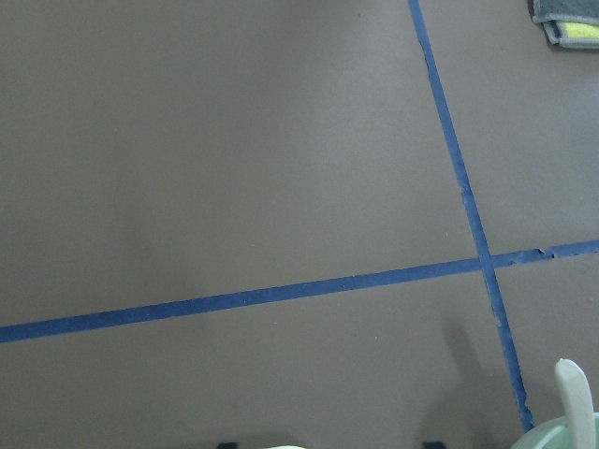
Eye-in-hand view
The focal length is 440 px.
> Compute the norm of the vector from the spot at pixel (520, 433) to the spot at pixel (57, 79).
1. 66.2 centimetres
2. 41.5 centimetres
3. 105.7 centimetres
2.
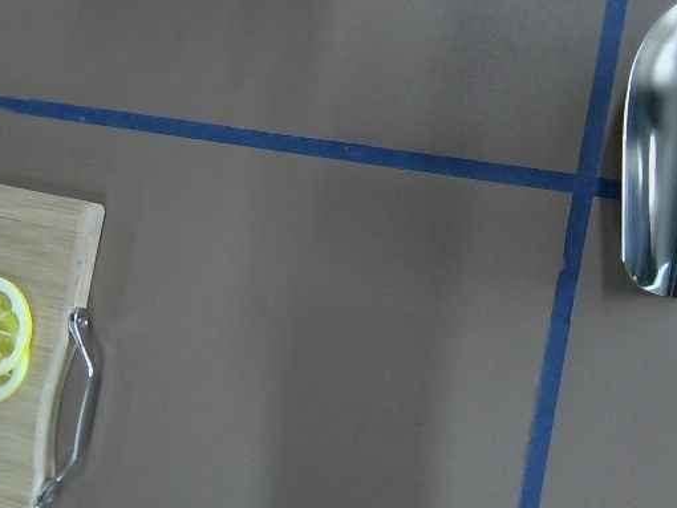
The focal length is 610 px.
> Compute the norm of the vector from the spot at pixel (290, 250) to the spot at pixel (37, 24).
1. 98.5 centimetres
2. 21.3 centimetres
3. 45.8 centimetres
2.
